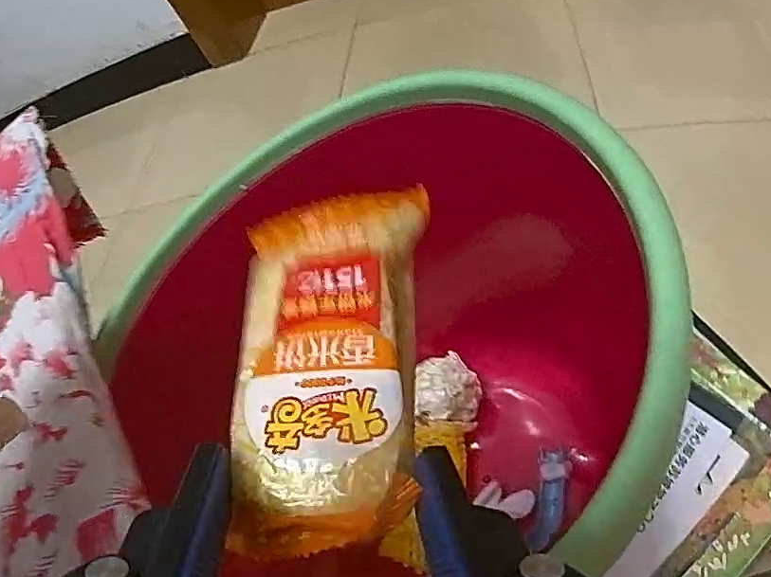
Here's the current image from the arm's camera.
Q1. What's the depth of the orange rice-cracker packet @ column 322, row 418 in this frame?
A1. 0.123 metres

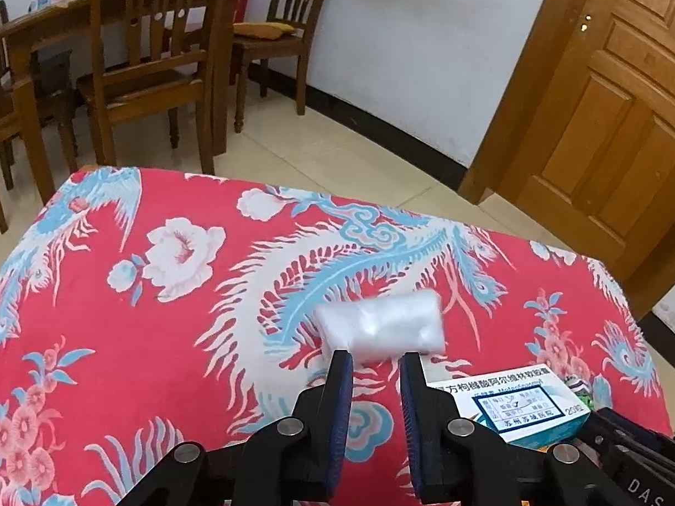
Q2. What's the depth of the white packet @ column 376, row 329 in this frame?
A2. 0.183 metres

